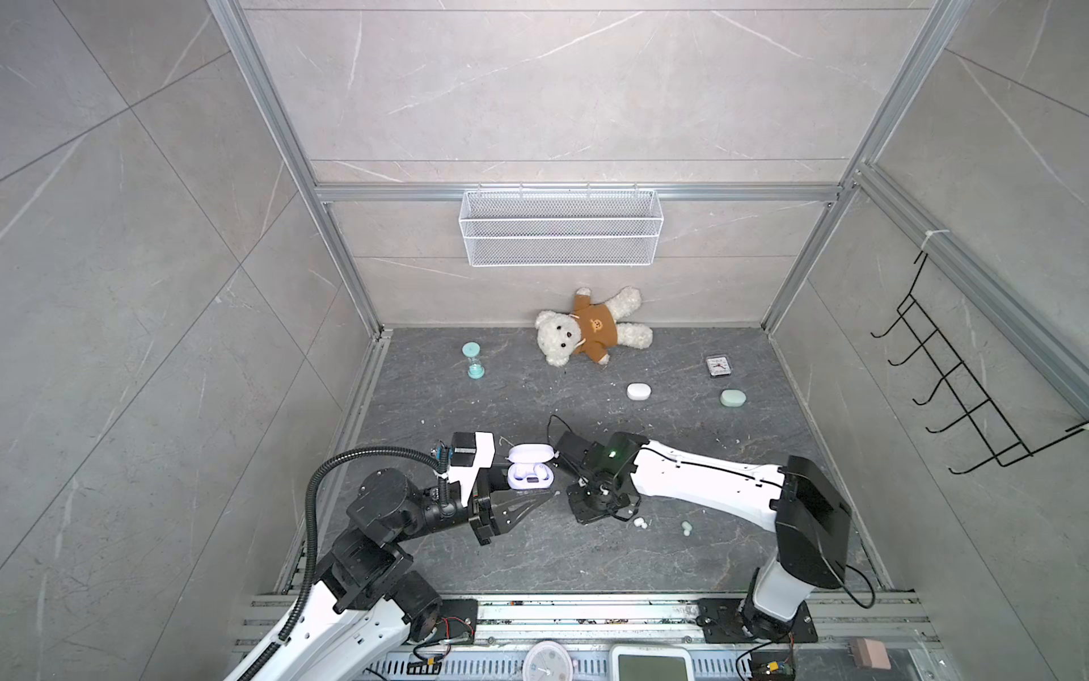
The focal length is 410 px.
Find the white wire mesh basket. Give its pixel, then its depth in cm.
(612, 230), 90.9 cm
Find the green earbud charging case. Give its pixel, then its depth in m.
(730, 397), 1.056 m
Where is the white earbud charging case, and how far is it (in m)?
(636, 391), 1.064 m
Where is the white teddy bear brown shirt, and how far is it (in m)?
(591, 329), 1.126 m
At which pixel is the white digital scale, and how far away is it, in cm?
(646, 662), 67.6 cm
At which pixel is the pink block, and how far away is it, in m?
(870, 654), 0.699 m
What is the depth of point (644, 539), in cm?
84.8
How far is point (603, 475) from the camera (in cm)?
58.1
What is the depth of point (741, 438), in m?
1.00
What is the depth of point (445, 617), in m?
0.75
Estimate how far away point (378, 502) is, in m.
0.45
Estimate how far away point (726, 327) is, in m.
1.24
